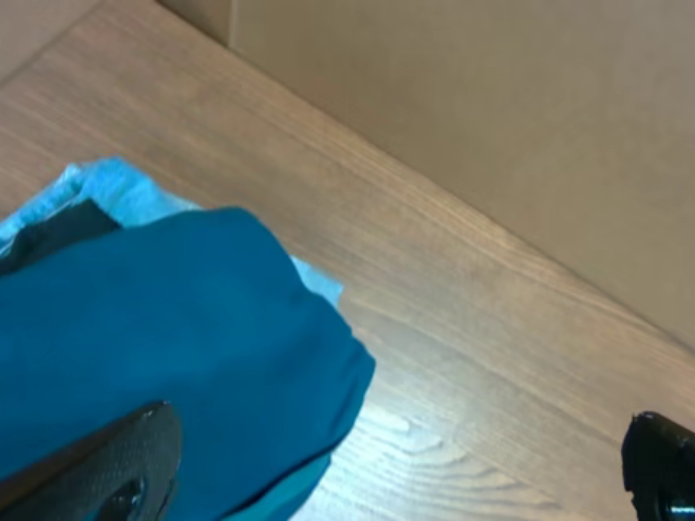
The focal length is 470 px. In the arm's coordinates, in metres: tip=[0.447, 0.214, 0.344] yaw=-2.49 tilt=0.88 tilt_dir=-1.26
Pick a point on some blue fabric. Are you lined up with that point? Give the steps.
Blue fabric: at (170, 313)
Going straight down, the gripper lands at: (266, 432)
Offset right in the picture: about -0.062 m
Offset up in the picture: about 0.060 m
Picture right, in the arm's axes = (cos(yaw), sin(yaw)) = (cos(-2.49), sin(-2.49)) = (-0.795, -0.606)
Picture up, in the arm's axes = (-sin(yaw), cos(yaw)) = (0.606, -0.795)
Move = offset right * picture right + offset up * picture up = -0.062 * (-0.795, -0.606) + 0.060 * (0.606, -0.795) = (0.086, -0.010) m
New position = tip + move = (0.447, 0.214) + (0.086, -0.010) = (0.533, 0.204) m
Length of the move = sqrt(0.086^2 + (-0.010)^2) = 0.087 m
Lined up (within 0.02 m)? 0.087 >= 0.02, so no
